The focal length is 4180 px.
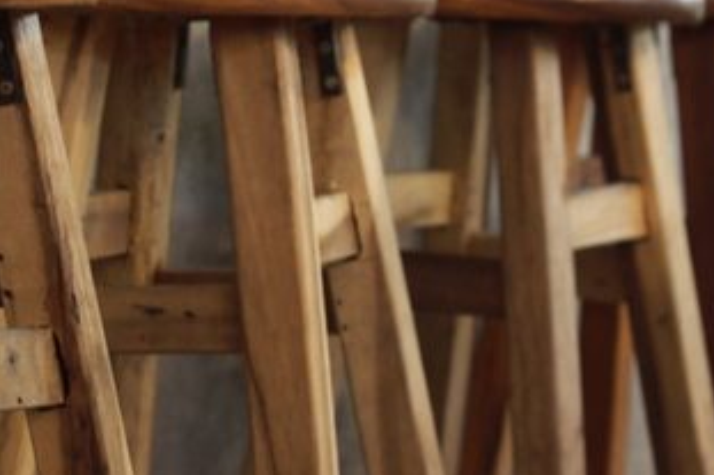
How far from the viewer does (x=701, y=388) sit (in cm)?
394

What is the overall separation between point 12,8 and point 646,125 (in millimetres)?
1321

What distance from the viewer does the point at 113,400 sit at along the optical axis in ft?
9.20

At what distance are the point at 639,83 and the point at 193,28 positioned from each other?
0.46 m

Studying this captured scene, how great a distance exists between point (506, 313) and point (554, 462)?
0.14 meters

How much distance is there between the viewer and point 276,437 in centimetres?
317

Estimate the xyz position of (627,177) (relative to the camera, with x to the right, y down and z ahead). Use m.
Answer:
(0.25, -0.06, 3.88)

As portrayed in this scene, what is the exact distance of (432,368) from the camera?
4199 millimetres

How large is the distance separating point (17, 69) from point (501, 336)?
1.87 m

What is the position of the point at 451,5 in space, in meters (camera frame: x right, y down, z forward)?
(0.08, -0.20, 3.56)

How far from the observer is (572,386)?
3681 millimetres

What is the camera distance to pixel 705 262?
13.9 ft

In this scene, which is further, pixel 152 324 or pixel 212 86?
pixel 212 86

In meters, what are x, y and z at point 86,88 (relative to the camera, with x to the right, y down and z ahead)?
(-0.22, -0.12, 3.40)

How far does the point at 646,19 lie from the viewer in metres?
3.79

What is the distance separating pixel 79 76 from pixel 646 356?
787mm

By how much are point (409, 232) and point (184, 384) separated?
0.44 meters

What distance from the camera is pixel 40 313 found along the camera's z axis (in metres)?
2.82

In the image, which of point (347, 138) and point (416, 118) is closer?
point (347, 138)

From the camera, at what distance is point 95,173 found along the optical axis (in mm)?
3756

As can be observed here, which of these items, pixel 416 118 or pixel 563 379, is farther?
pixel 416 118
